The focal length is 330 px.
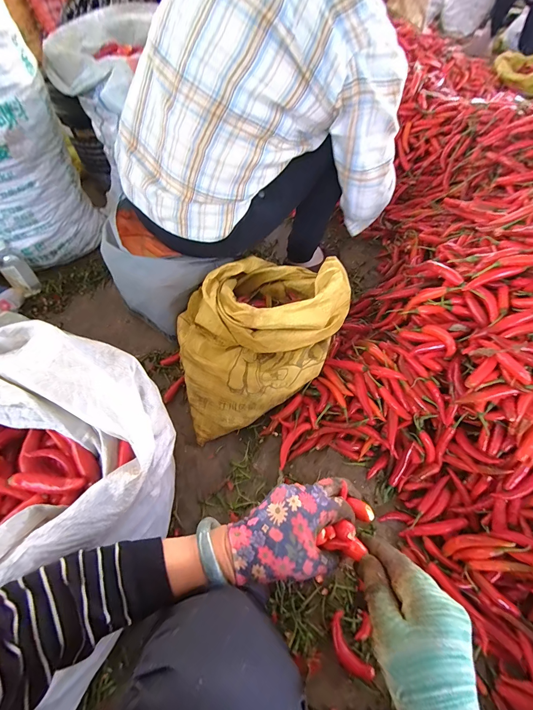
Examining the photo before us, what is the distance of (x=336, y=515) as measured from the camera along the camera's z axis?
302 millimetres

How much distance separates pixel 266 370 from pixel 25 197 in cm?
83.3

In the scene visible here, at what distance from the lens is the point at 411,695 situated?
214mm

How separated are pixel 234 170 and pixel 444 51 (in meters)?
1.58

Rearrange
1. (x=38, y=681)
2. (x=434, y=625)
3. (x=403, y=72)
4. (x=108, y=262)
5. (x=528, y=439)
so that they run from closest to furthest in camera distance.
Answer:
1. (x=434, y=625)
2. (x=38, y=681)
3. (x=528, y=439)
4. (x=403, y=72)
5. (x=108, y=262)

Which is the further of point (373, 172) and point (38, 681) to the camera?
point (373, 172)

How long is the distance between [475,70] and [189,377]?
1.87 meters

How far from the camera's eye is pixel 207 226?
655 mm

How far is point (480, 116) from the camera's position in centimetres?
90.6

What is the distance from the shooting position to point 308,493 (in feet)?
1.03

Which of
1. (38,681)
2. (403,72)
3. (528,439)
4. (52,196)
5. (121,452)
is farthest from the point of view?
(52,196)

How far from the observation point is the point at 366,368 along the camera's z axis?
647mm

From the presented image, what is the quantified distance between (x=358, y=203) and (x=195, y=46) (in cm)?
40.5

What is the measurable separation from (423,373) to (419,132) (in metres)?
0.86

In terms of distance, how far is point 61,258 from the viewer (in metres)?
1.06

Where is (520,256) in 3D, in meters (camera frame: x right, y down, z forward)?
(0.439, -0.170, 0.565)

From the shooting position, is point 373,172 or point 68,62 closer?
point 373,172

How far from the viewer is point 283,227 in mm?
1100

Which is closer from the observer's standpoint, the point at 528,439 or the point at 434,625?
the point at 434,625

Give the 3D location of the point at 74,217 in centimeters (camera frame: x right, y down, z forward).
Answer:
(-60.2, -43.2, 102.9)

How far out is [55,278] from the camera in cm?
101.0

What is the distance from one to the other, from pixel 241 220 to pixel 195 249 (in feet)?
0.82

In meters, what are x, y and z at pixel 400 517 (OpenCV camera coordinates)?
(0.253, 0.308, 0.619)
